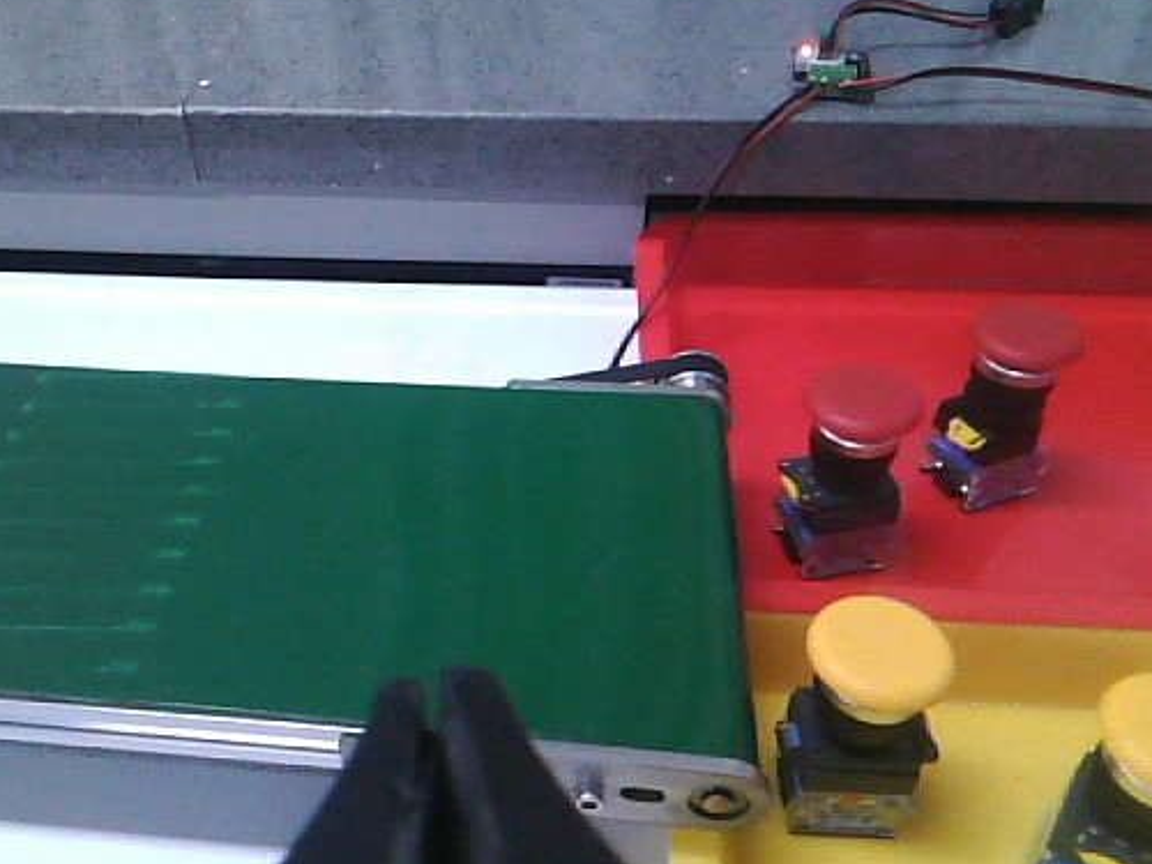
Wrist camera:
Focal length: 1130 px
How far from the red button located at (860, 402) is the yellow cap located at (881, 655)?
Options: 0.108 metres | 0.490 metres | 0.051 metres | 0.230 metres
0.108 metres
width of the red button located at (860, 402)?
Options: 0.074 metres | 0.036 metres | 0.017 metres | 0.009 metres
0.036 metres
What distance separates the red button located at (860, 402) from the camera?
Options: 1.739 metres | 0.388 metres | 0.821 metres | 3.684 metres
0.388 metres
